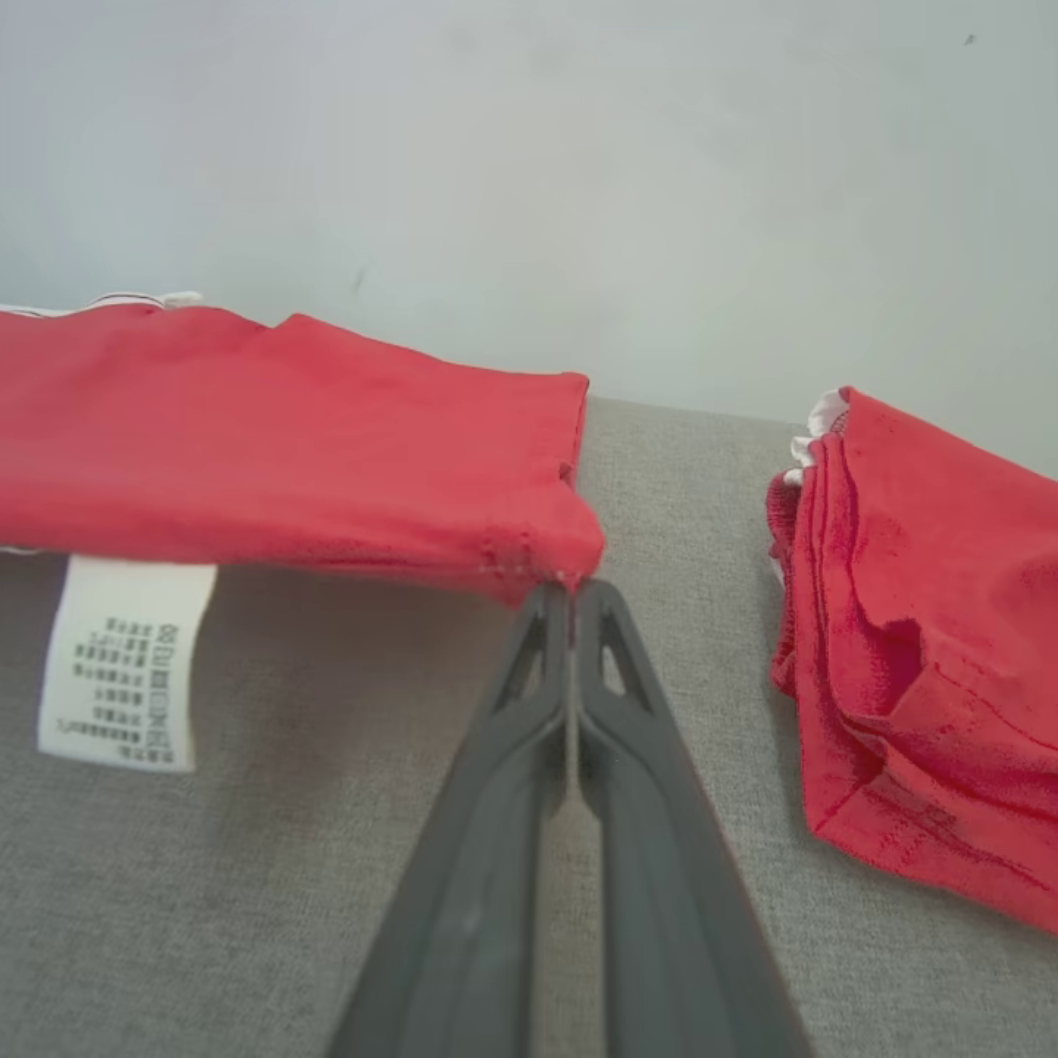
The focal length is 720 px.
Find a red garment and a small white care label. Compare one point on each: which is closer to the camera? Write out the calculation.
Red garment: at (1038, 769), depth ≈ 16.7 cm
Small white care label: at (116, 685), depth ≈ 10.6 cm
Compare the depths: 10.6 < 16.7
Closer: small white care label
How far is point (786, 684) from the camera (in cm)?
20.6
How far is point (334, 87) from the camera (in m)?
0.444
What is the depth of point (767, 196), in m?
0.464
